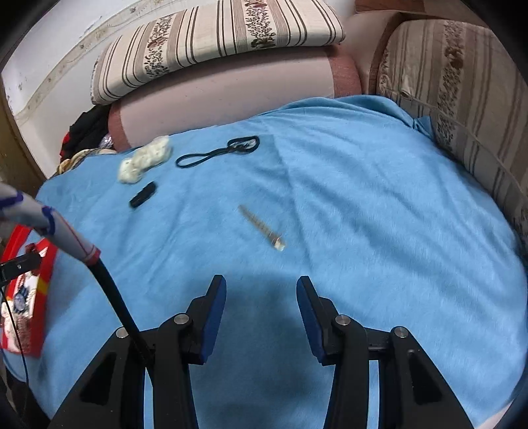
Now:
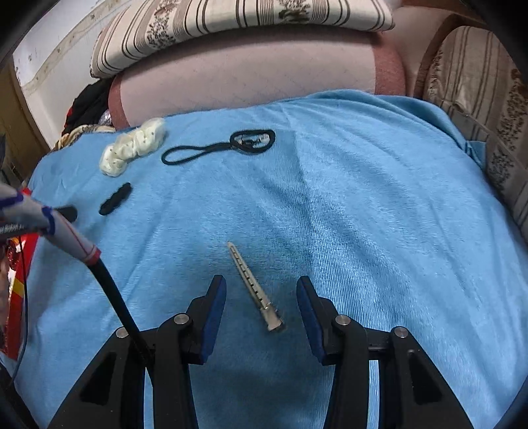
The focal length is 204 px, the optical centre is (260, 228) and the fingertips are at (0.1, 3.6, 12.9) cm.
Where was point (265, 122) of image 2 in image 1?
[250, 131]
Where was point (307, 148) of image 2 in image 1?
[284, 145]
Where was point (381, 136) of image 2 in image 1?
[341, 129]
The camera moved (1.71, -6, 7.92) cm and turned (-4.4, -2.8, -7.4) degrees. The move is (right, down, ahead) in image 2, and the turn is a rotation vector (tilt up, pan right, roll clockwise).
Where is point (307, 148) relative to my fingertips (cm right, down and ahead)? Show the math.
Same point in image 1: (284, 145)
Lens distortion: too large to triangulate
Estimated depth ≈ 21.1 cm
Right of the camera ≈ 5.2 cm
Down from the camera ≈ -8.8 cm
From the fingertips = (right, down, depth) - fingertips = (5.2, -8.8, 21.1) - (0.1, 3.6, 12.9) = (5.1, -12.4, 8.2) cm
Between the fingers? no
